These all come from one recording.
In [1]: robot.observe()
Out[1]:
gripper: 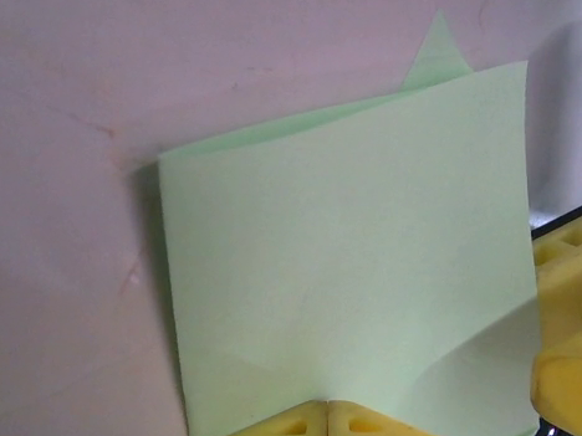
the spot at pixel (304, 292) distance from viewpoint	79 millimetres.
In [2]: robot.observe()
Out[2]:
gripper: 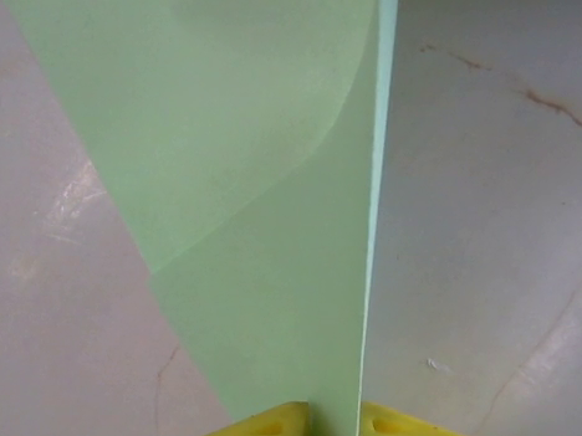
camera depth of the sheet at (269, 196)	109 millimetres.
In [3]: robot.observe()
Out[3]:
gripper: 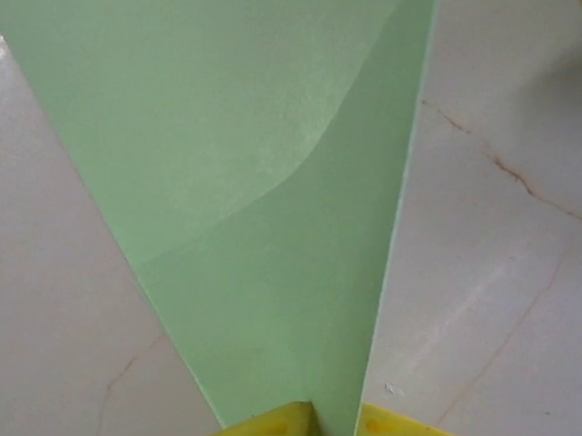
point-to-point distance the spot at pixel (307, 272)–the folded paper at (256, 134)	33 millimetres.
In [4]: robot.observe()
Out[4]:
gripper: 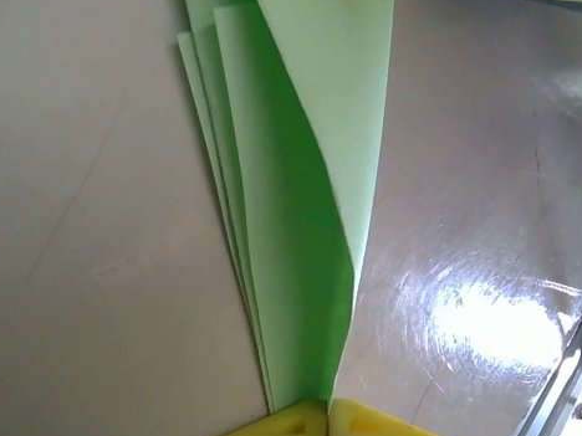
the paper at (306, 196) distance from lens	78 millimetres.
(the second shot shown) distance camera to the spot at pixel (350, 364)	106 millimetres.
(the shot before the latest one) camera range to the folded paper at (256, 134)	112 millimetres.
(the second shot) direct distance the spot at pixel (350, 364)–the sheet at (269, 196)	41 millimetres.
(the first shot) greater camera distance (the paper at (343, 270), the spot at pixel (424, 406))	The spot at pixel (424, 406).
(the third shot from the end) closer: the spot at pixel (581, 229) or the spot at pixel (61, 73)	The spot at pixel (581, 229).
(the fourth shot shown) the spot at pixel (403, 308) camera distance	112 millimetres.
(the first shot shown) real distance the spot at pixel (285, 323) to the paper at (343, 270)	15 millimetres.
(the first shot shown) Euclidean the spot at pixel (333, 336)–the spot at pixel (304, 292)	13 millimetres.
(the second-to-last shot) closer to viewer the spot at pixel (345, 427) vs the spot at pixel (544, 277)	The spot at pixel (345, 427).
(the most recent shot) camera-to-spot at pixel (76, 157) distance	55 millimetres.
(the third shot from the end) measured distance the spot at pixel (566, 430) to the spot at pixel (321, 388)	53 millimetres.
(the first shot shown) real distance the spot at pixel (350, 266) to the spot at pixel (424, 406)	48 millimetres.
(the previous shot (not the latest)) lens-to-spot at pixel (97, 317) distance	107 millimetres.
